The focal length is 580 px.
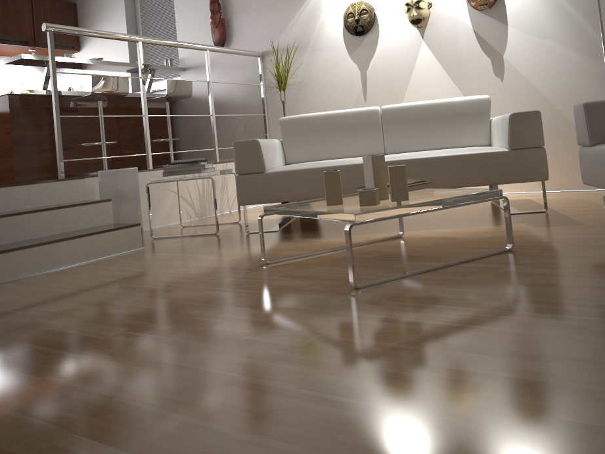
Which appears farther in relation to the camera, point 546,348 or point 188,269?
point 188,269

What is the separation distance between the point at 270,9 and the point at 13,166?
8.95ft

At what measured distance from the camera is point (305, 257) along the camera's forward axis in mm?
2651

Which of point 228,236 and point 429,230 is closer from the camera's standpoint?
point 429,230

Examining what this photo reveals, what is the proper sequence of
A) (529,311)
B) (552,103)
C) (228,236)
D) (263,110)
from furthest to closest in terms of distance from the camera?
(263,110), (552,103), (228,236), (529,311)

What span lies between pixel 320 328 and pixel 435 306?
13.7 inches

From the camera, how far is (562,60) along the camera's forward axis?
4.03 metres

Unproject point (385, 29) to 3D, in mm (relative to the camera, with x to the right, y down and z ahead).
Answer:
(714, -1678, 4748)

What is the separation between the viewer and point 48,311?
2.11m

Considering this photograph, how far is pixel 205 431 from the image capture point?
1.10 m

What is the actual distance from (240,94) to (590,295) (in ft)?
15.1

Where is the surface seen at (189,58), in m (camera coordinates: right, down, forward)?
(-1.24, -1.83, 6.08)

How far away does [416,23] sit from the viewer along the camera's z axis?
4497 millimetres

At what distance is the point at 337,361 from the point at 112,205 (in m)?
2.53

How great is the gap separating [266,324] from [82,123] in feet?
14.2

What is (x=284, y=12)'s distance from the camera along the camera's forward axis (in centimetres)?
529

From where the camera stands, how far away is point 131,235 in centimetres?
335

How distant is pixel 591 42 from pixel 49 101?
14.6ft

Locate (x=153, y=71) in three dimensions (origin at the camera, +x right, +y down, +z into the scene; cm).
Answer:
(-159, -164, 593)

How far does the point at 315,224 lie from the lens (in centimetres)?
376

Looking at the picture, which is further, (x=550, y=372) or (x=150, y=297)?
(x=150, y=297)

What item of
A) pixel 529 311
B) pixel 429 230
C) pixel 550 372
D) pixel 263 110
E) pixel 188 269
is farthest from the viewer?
pixel 263 110

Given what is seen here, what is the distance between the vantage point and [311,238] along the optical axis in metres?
3.20
